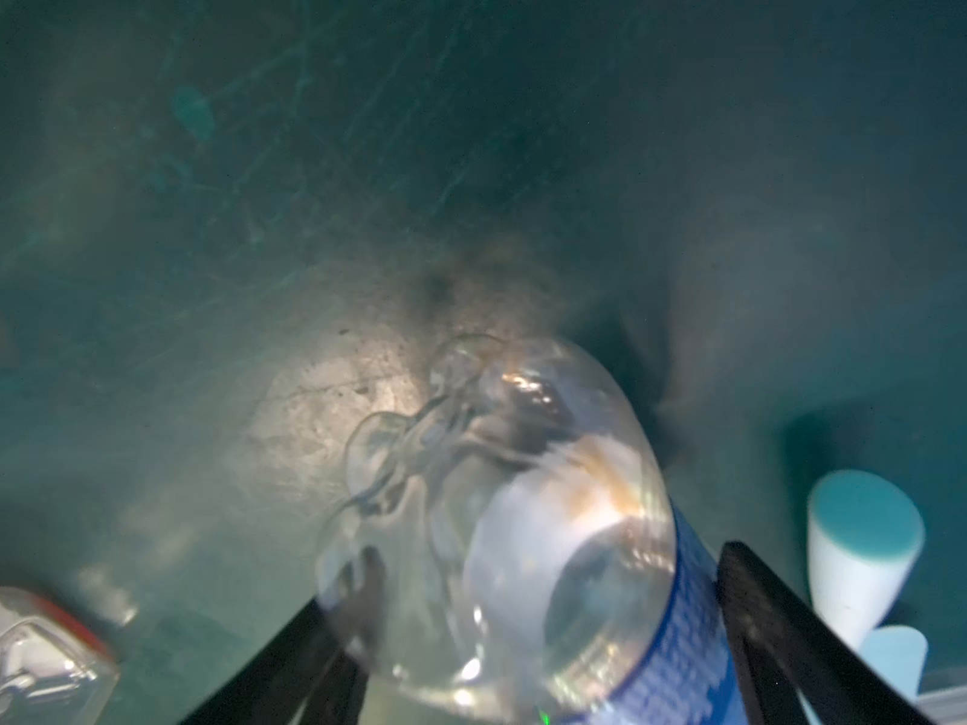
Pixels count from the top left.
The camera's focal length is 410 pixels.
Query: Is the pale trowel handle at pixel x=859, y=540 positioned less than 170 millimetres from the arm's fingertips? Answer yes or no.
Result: Yes
